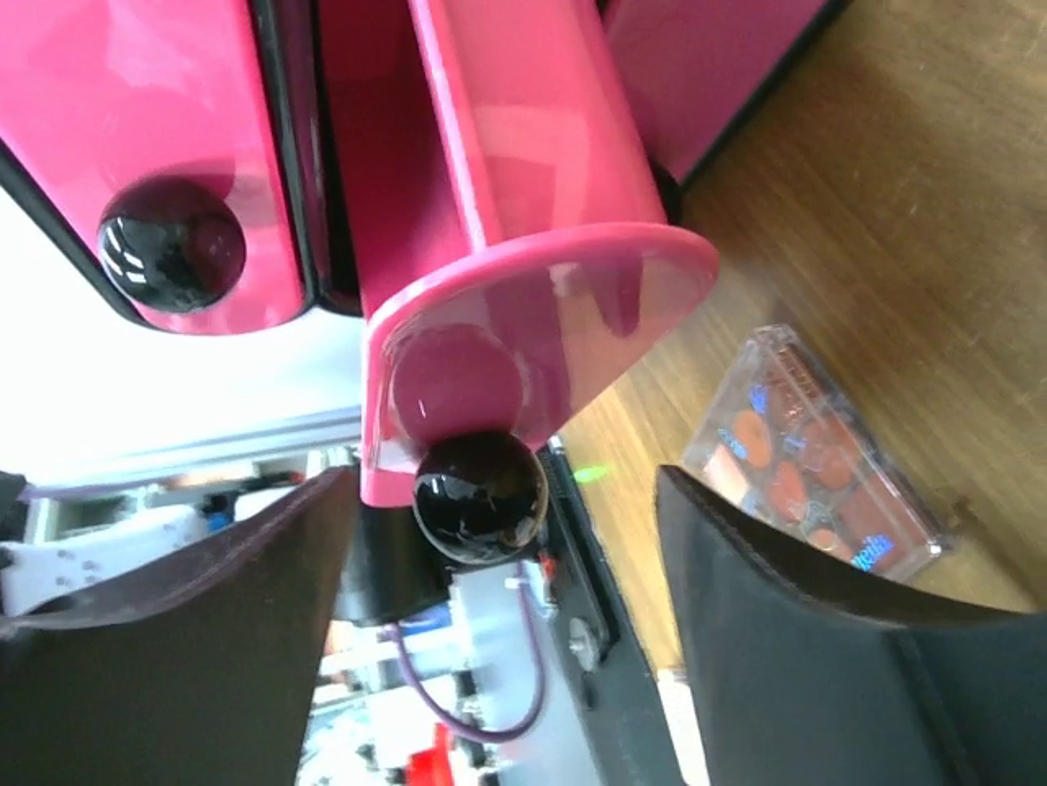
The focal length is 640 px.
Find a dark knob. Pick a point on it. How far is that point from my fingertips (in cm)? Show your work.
Where the fingertips would meet: pixel (501, 481), depth ≈ 14.9 cm
Dark knob: pixel (481, 487), depth ≈ 13.4 cm
Forward = object depth - fingertip depth = 13.4 - 14.9 = -1.5 cm
Right of the fingertips ≈ -0.4 cm
Down from the fingertips ≈ -0.1 cm
Total distance = √(forward² + right² + down²) = √((-1.5)² + (-0.4)² + (-0.1)²) = 1.6 cm
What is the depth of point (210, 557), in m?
0.092
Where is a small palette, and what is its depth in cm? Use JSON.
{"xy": [782, 449], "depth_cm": 17.7}
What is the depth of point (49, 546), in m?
0.411
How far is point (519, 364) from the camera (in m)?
0.102
